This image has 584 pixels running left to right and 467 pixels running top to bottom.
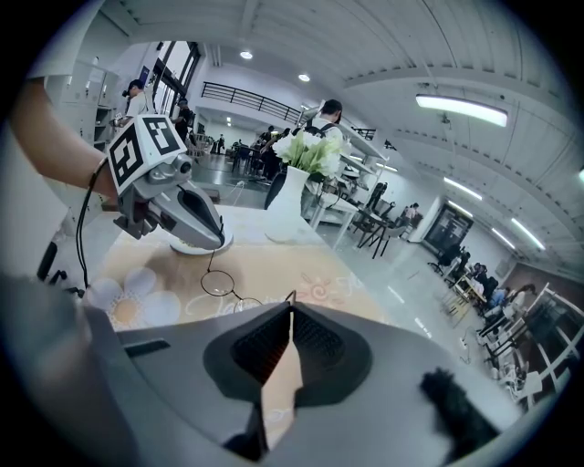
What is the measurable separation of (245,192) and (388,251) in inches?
146.06

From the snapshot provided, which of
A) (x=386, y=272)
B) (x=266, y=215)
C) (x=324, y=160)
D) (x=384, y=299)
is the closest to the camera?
(x=324, y=160)

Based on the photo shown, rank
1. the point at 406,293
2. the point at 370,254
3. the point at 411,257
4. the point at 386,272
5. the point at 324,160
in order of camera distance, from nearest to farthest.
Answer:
the point at 324,160, the point at 406,293, the point at 386,272, the point at 370,254, the point at 411,257

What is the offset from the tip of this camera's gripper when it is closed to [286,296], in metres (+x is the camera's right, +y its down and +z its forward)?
(-0.009, 0.066, 0.140)

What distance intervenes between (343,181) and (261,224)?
243.4 cm

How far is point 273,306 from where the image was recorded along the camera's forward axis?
10.2 cm

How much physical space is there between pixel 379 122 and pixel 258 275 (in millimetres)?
4101

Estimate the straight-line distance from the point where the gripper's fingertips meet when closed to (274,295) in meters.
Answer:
0.15

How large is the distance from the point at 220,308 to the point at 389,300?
2.10 metres

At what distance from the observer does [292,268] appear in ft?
1.05

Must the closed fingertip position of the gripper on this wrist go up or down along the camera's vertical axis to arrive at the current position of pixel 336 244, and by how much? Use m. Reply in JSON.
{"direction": "down", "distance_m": 0.104}

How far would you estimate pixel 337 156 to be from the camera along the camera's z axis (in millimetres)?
286

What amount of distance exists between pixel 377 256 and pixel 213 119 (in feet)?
20.48

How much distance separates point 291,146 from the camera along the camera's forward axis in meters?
0.30

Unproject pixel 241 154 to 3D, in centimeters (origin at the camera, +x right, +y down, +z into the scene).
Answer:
(-161.8, -240.2, 362.4)

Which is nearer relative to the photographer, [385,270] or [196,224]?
[196,224]

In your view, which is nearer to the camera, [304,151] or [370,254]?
[304,151]

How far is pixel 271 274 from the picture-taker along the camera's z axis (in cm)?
28.5

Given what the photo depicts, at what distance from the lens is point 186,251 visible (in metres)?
0.24

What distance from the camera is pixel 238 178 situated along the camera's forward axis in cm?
329.0

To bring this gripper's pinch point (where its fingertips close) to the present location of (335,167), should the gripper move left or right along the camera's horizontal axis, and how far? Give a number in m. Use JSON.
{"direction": "right", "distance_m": 0.099}

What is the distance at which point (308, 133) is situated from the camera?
289 millimetres

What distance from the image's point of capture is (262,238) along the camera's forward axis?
38.4cm

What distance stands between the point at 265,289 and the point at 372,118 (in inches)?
157.23

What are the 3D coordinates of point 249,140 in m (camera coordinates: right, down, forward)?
(-1.569, -3.253, 4.042)

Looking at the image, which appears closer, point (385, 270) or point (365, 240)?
point (385, 270)

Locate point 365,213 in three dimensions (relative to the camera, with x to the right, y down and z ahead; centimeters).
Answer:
(132.5, -38.7, 240.4)
